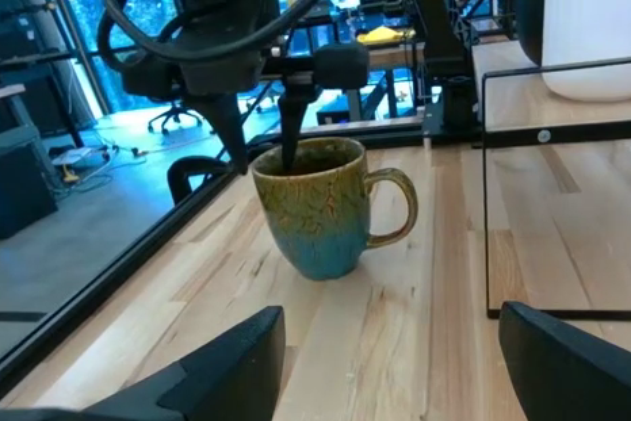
Q: how about the white mug, up or down from the gripper axis in the gripper cam?
A: Up.
Q: How far forward, along the gripper's axis, is the white mug from the tips of the jaws? Roughly is fine.
A: Approximately 210 millimetres.
Q: Looking at the image, how far left or right of the fingertips is the white mug? Roughly is fine.
A: Right by 145 millimetres.
